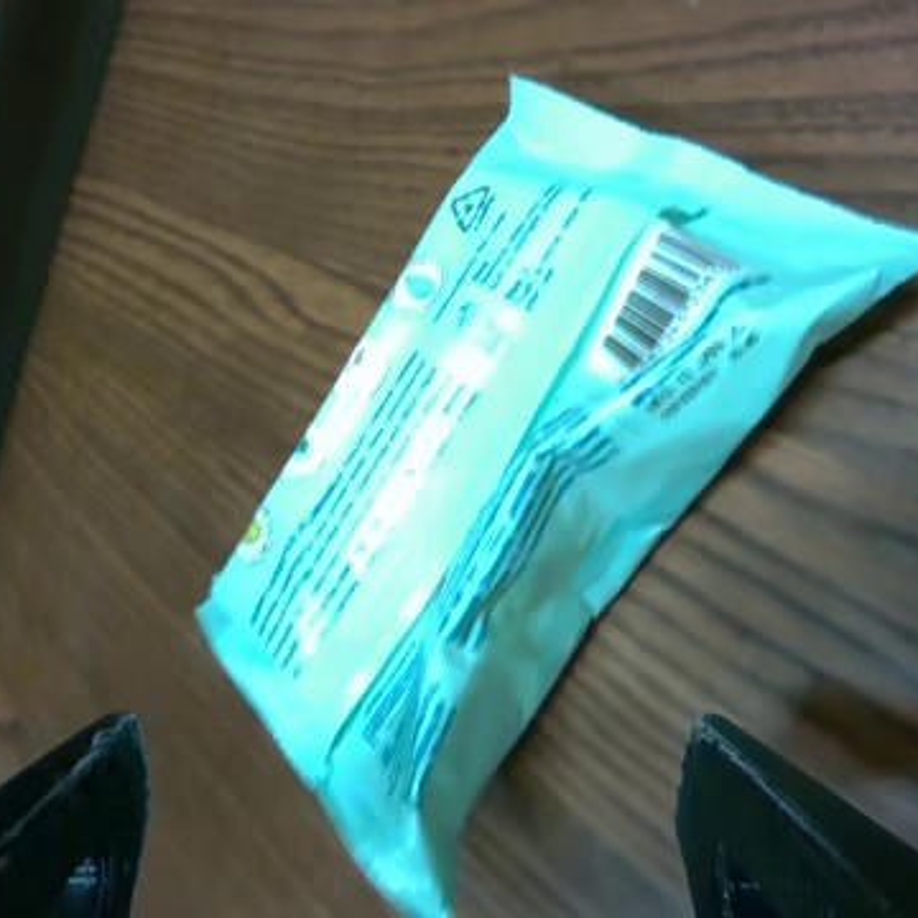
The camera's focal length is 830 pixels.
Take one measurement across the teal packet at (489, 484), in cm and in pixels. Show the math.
Physical size ≈ 12.8 cm
Edges: (287, 755), (733, 161)
Apparent size = √((733 - 287)² + (755 - 161)²) = 743 px
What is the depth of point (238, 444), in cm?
21.7
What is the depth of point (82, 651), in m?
0.24
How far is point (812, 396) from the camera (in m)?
0.13
